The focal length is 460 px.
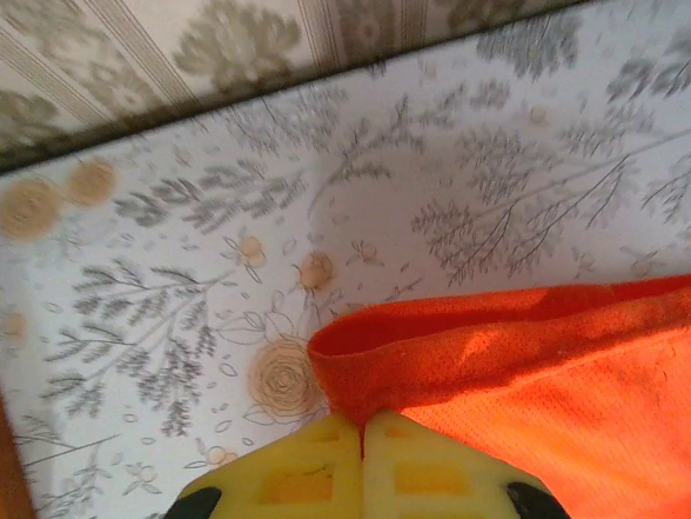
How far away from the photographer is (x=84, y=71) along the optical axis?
0.235m

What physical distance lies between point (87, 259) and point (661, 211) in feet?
1.008

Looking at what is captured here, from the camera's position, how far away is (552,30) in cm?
25.4

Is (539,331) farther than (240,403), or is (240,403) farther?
(240,403)

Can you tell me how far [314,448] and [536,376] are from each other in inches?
5.62

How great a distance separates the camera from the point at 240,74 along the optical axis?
0.264 meters

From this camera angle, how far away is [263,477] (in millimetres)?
68

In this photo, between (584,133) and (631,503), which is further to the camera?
(584,133)

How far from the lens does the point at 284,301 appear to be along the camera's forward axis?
0.240m

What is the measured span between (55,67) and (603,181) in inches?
11.14

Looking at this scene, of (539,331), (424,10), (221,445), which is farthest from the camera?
(424,10)

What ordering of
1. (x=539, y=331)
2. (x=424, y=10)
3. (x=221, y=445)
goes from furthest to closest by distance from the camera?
(x=424, y=10) → (x=221, y=445) → (x=539, y=331)

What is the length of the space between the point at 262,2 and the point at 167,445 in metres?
0.224

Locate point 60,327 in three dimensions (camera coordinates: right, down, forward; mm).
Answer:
(-155, 37, 251)

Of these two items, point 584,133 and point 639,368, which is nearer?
point 639,368

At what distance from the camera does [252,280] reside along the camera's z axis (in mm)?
244

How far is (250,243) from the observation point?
9.78 inches

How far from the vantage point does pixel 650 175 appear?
0.233 meters

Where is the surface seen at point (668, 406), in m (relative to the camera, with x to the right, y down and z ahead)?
(0.145, 0.066, 0.199)

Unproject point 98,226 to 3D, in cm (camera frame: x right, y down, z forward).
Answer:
(-14.0, -1.9, 26.0)

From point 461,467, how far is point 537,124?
0.223 m

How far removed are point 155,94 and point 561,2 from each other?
24.0cm

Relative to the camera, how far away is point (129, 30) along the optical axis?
218 mm
